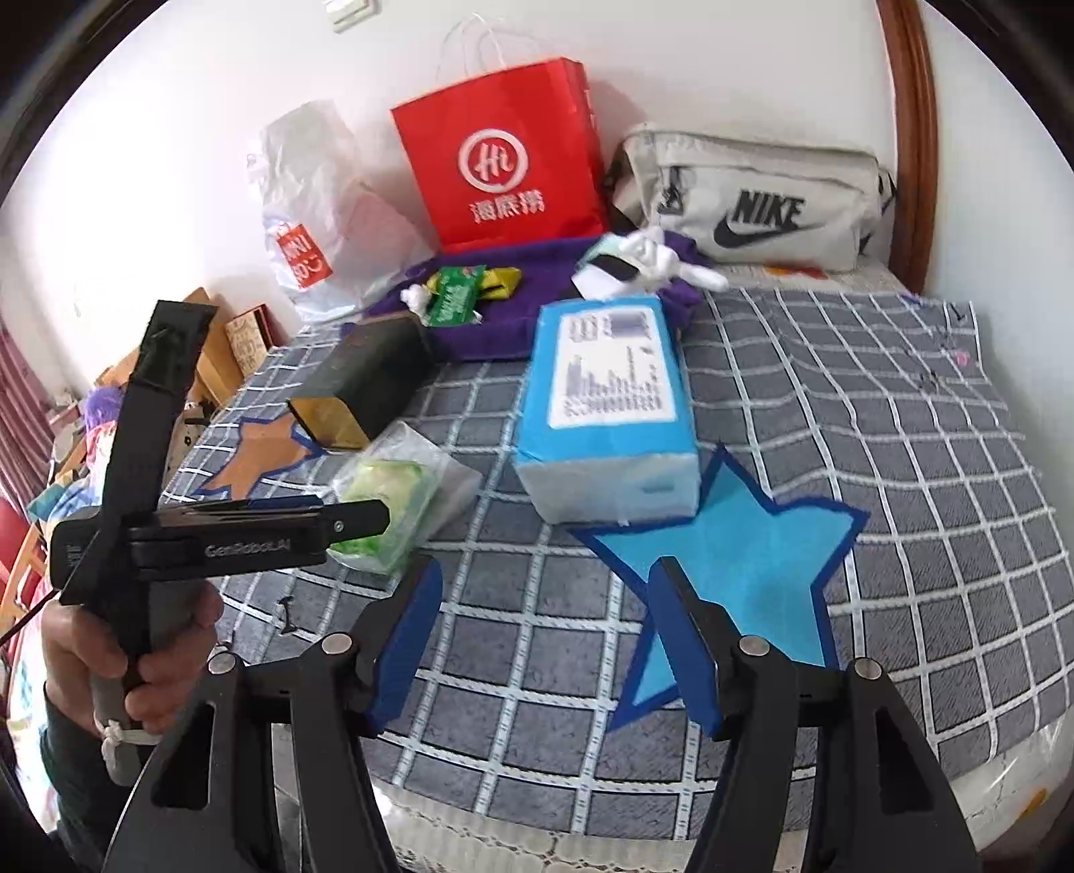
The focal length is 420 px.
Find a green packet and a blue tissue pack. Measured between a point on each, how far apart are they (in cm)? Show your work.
Green packet: at (460, 283), depth ≈ 43.2 cm
Blue tissue pack: at (605, 446), depth ≈ 19.3 cm
Offset across the image ≈ 22.8 cm
Depth offset = 43.2 - 19.3 = 23.9 cm
Straight-line distance = √(offset across the image² + depth offset²) = √(22.8² + 23.9²) = 33.0 cm
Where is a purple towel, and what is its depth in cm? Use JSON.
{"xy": [505, 334], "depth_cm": 34.0}
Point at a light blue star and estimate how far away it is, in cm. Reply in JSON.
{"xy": [762, 559], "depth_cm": 18.7}
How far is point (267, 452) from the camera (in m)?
0.356
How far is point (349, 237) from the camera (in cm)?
43.4
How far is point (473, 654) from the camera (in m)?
0.192
